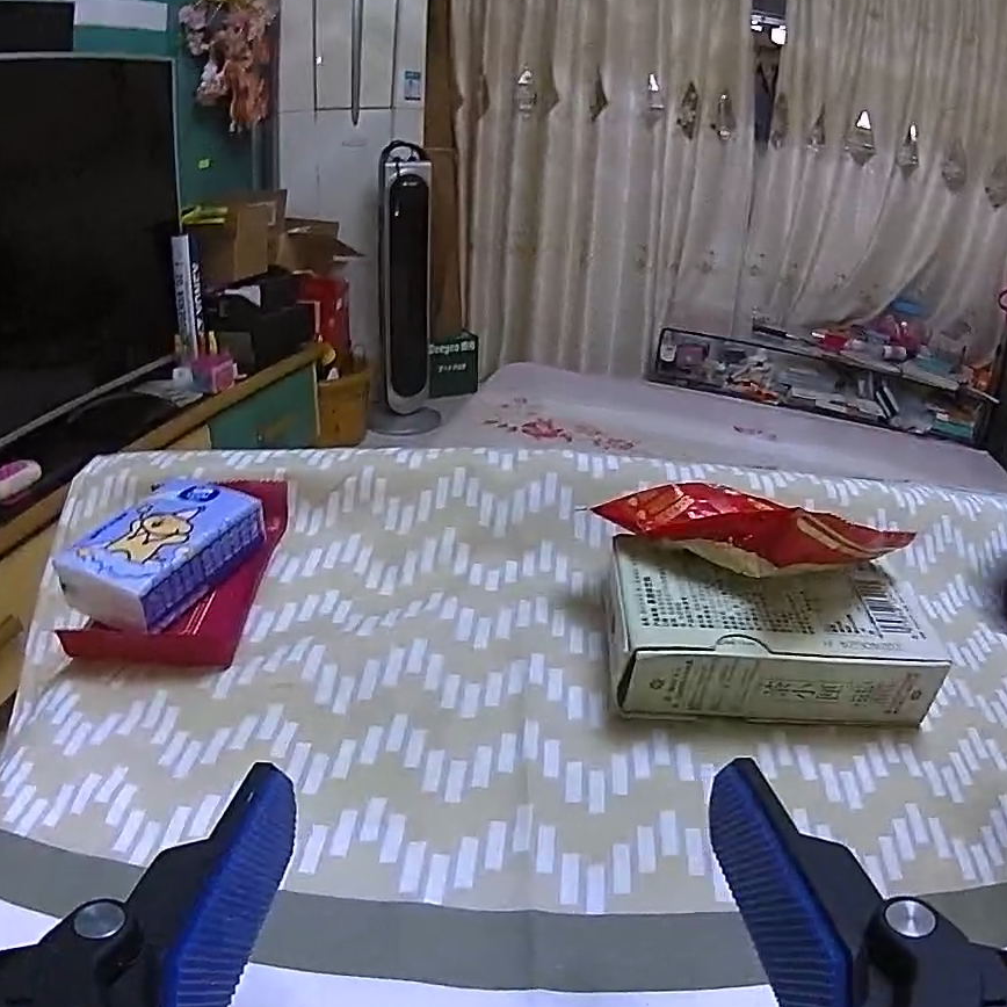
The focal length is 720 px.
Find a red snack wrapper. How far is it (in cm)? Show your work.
Position in the image: (747, 533)
Edge pixels: (742, 572), (760, 497)
Apparent span = √((760 − 742)² + (572 − 497)²) = 77 px
Physical span ≈ 2.5 cm
Distance = focal length × physical span ÷ apparent span = 720 × 2.5 ÷ 77 = 23.4 cm
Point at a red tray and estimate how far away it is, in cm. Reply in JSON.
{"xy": [207, 637], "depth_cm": 23.1}
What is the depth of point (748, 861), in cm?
9.6
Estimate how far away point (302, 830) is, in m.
0.183
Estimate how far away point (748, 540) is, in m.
0.222
